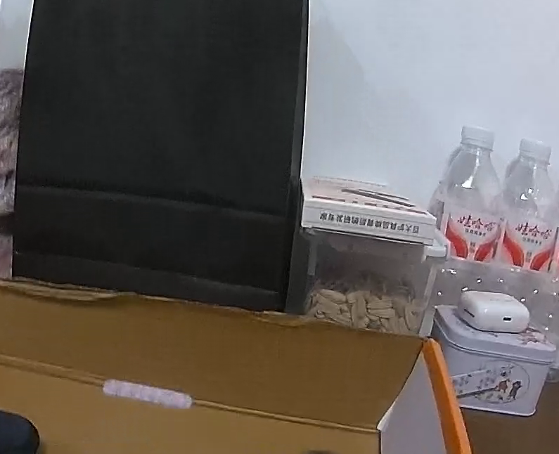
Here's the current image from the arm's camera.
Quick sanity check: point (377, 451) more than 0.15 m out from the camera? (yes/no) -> yes
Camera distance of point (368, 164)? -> roughly 0.517 m
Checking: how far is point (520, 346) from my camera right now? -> roughly 0.390 m
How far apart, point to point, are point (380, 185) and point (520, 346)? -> roughly 0.201 m
